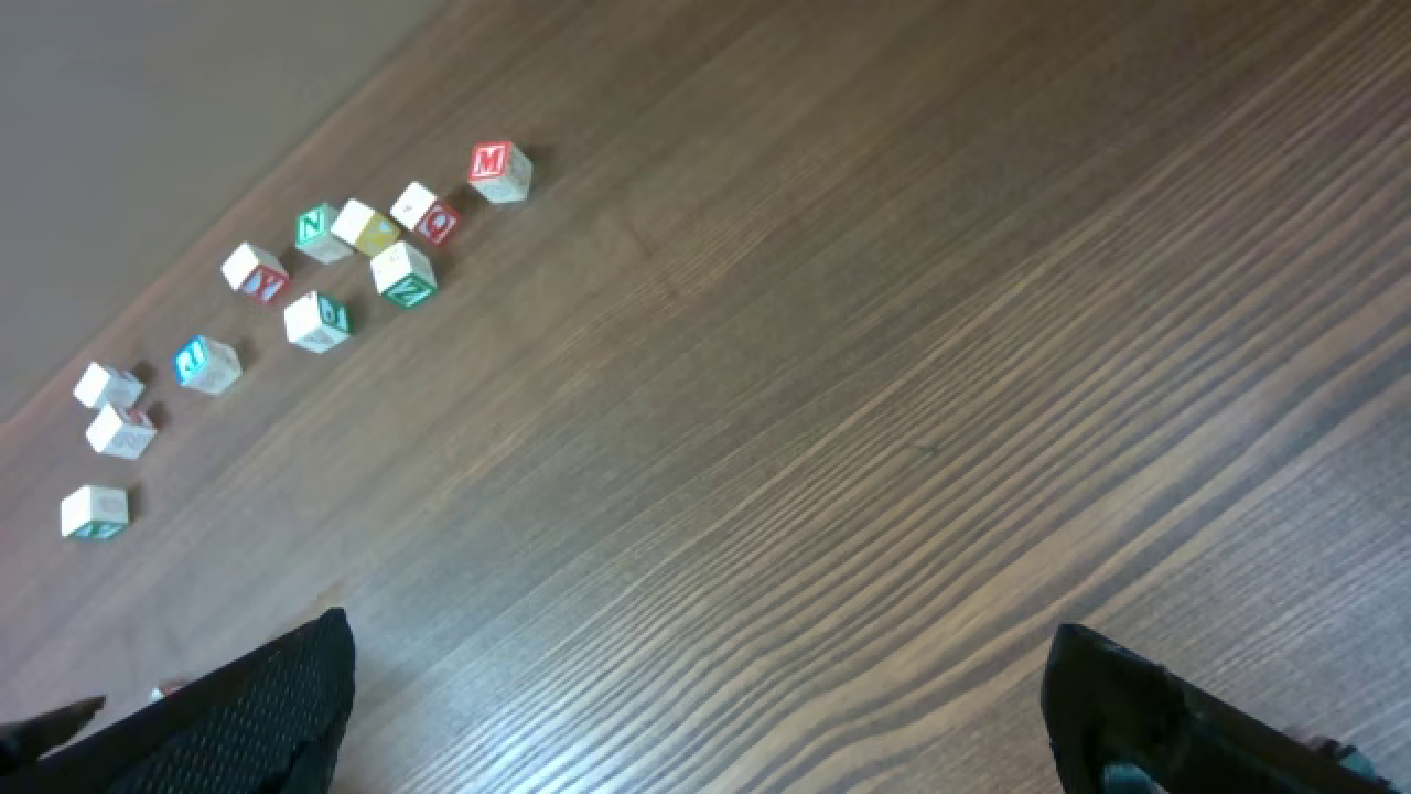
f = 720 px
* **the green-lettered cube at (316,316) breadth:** 44 mm
